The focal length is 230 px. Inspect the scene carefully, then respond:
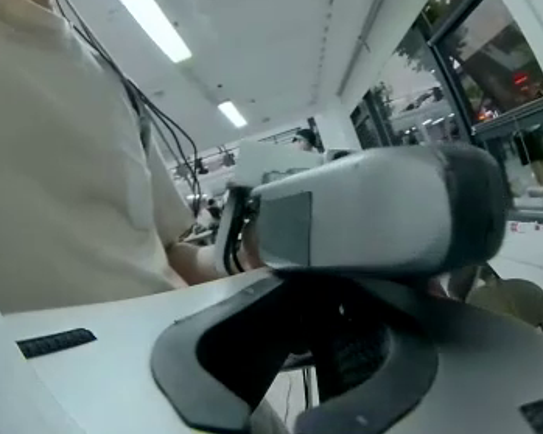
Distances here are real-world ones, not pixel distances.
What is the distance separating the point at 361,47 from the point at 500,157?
198.0 cm

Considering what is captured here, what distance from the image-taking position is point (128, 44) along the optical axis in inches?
67.16

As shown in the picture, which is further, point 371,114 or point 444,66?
point 371,114

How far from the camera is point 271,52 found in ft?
8.014

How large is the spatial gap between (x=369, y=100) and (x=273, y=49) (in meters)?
1.448

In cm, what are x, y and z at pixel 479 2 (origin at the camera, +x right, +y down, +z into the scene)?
(120.8, -116.5, 65.5)

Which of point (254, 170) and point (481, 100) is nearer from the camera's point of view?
point (254, 170)

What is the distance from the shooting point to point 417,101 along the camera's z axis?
173.7 cm

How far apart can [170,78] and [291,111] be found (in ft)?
7.803

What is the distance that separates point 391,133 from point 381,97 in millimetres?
466

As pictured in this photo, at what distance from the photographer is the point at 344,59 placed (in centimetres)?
251.1

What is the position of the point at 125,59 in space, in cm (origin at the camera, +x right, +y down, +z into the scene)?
(-159.2, -151.0, 190.4)

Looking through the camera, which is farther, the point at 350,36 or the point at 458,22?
the point at 350,36

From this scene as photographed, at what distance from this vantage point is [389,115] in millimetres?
2372

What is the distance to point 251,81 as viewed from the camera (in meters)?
3.012

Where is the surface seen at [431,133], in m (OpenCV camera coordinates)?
(1.477, -0.710, 1.762)

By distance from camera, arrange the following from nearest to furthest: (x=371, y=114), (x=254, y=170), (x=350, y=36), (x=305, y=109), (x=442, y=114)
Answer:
(x=254, y=170), (x=442, y=114), (x=350, y=36), (x=371, y=114), (x=305, y=109)

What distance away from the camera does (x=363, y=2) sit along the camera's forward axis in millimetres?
1447

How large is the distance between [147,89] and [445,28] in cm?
320.0

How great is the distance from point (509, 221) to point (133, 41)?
343.9cm

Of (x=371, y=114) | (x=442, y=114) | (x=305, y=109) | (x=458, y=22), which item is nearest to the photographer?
(x=458, y=22)

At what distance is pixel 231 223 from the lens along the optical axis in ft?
0.468

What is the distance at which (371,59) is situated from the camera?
208.3 centimetres
